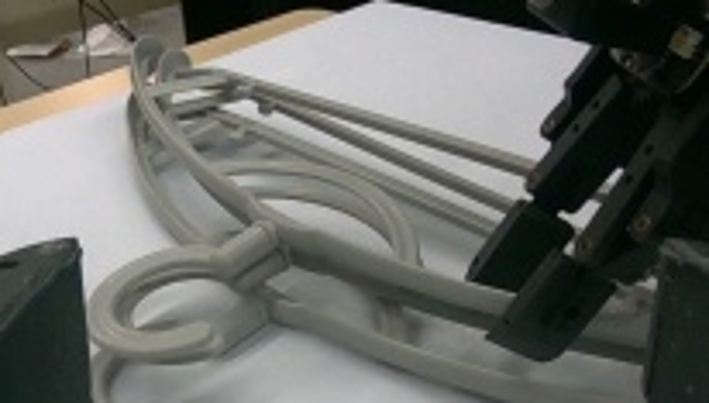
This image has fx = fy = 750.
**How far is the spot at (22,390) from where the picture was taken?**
7.9cm

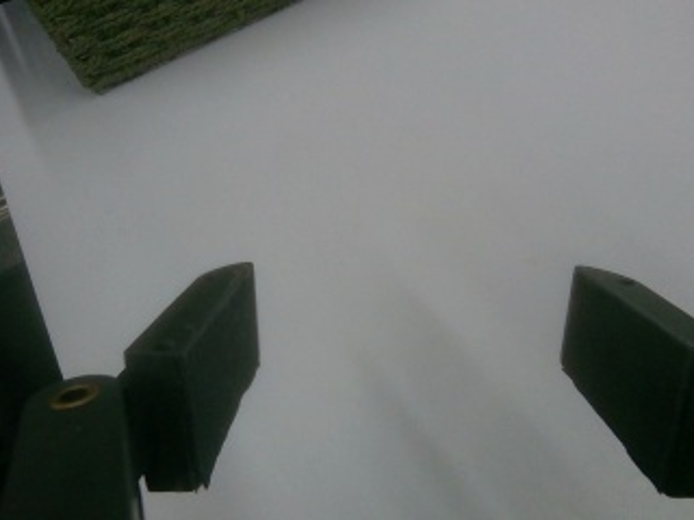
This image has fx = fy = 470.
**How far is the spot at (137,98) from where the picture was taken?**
31.1cm

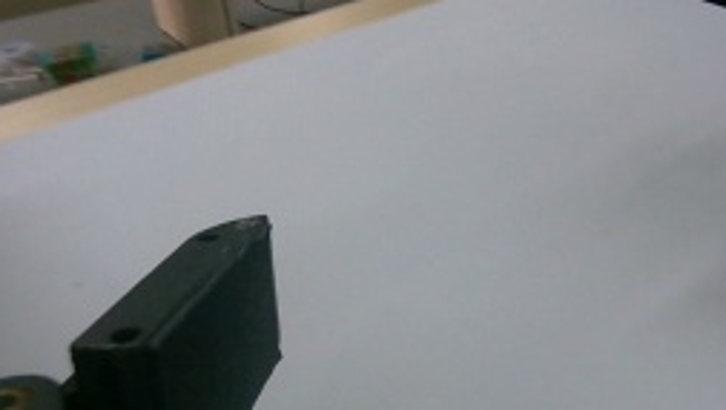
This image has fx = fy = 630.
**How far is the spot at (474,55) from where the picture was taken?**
47.9cm

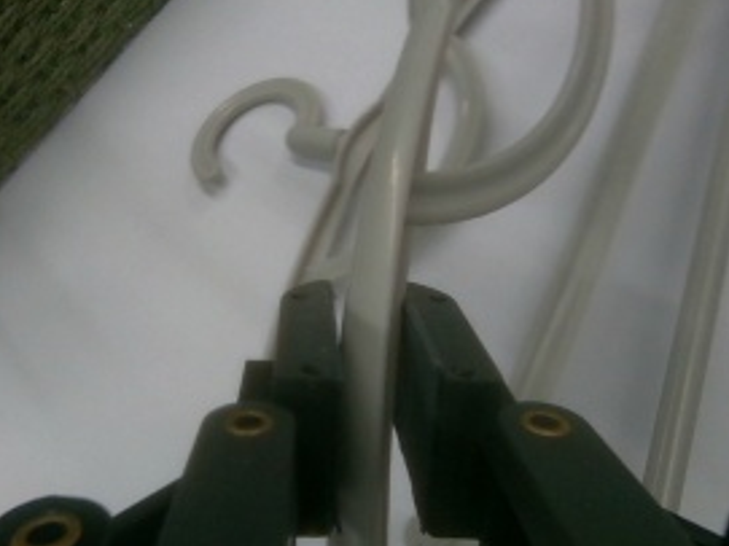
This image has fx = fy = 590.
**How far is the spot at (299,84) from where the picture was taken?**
26.6cm

